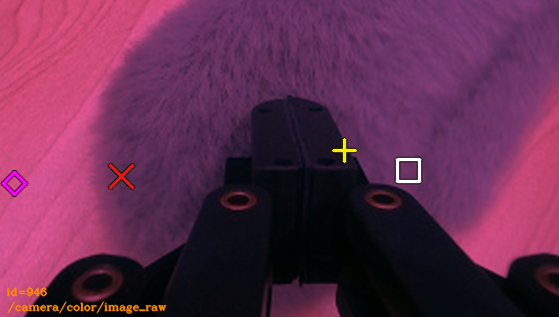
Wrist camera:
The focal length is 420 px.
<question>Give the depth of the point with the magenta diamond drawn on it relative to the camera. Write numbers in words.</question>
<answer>five inches</answer>
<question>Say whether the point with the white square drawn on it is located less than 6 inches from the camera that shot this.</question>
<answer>yes</answer>
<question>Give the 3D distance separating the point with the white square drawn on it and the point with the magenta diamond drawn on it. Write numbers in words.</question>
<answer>four inches</answer>
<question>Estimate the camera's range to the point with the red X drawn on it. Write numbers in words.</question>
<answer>five inches</answer>
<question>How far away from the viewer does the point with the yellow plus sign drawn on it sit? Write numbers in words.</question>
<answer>three inches</answer>
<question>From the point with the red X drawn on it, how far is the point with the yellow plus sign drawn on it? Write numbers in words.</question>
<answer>three inches</answer>
